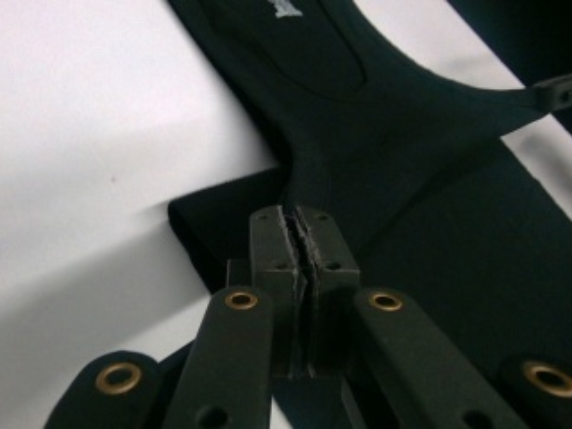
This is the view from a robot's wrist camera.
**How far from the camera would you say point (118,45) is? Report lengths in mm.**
Approx. 191 millimetres

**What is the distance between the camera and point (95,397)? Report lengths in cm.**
Approx. 5 centimetres

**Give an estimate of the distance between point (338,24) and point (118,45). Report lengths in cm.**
Approx. 21 centimetres

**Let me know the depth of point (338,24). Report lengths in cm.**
Approx. 33 centimetres

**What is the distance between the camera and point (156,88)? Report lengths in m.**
Approx. 0.19 metres

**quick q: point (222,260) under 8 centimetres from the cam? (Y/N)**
N

